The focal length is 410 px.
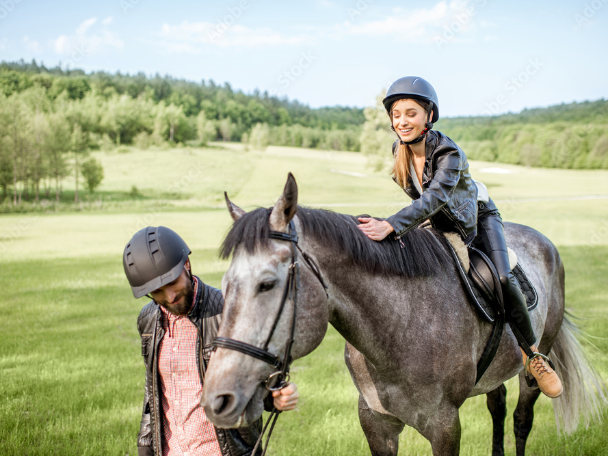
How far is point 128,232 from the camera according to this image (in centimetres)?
2282

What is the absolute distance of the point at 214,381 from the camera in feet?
5.74

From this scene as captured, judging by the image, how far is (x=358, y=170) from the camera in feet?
206

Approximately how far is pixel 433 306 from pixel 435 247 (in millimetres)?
428

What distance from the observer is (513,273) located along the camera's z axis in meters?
3.26

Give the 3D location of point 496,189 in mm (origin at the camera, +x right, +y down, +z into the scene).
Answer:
(20874, -4219, 43264)

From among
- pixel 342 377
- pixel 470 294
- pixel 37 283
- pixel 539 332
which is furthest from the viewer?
pixel 37 283

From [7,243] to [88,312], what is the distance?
40.7 ft

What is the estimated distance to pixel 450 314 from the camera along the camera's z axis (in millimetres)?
2607

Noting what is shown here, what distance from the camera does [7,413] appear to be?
16.4ft

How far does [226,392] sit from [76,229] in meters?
25.7

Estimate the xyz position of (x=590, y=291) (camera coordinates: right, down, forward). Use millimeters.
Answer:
(7982, 1770, 11061)

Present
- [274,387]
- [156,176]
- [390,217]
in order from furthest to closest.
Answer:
[156,176]
[390,217]
[274,387]

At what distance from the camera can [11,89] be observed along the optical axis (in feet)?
198

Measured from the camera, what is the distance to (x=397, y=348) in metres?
2.43

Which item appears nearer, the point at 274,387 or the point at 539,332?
the point at 274,387

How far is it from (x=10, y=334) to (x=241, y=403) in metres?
8.43

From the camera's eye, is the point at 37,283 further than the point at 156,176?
No

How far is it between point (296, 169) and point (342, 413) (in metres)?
56.3

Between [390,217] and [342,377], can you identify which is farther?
[342,377]

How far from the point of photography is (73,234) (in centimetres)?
2221

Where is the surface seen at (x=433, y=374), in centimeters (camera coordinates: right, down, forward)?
(80, 91, 249)

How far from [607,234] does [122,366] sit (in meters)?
24.9
